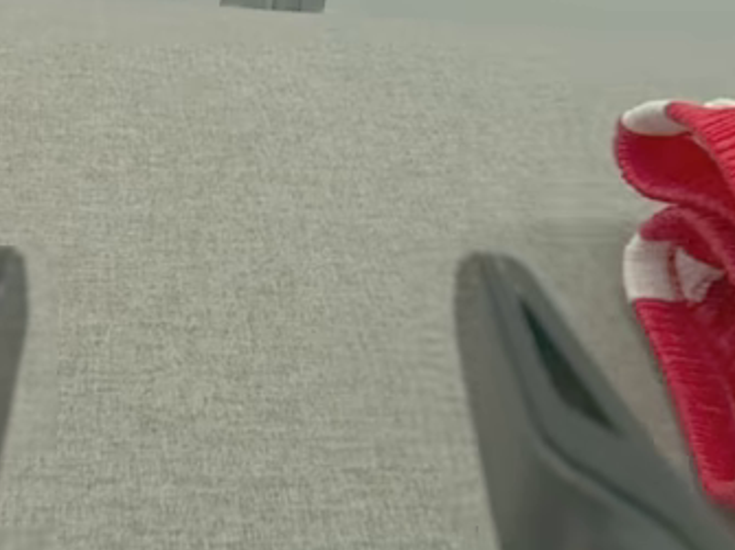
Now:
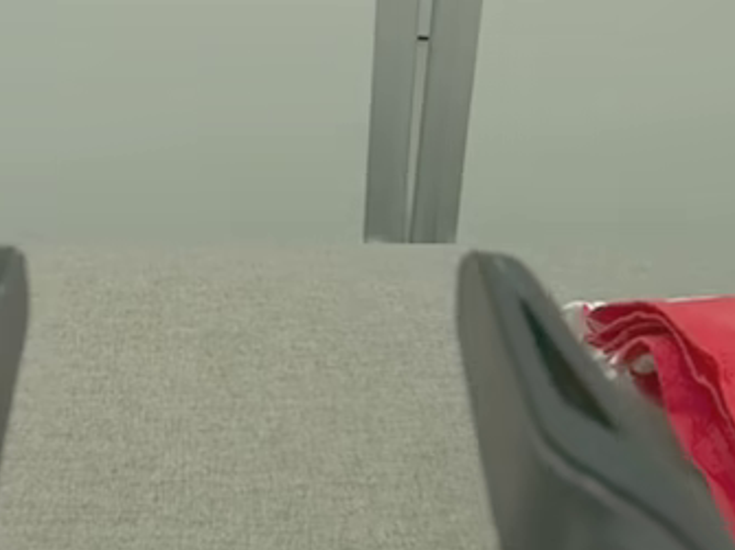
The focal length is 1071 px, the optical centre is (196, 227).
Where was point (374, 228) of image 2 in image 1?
out of view
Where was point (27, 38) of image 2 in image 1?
out of view
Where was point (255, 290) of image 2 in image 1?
[70, 57]
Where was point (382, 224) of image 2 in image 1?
out of view
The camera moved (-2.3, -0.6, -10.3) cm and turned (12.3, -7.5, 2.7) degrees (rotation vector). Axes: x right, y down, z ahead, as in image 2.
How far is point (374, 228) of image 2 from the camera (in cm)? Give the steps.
Match in image 1: out of view, so can't triangulate
Depth: about 88.3 cm
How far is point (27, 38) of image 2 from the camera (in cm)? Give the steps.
Match in image 1: out of view, so can't triangulate
Depth: about 82.2 cm
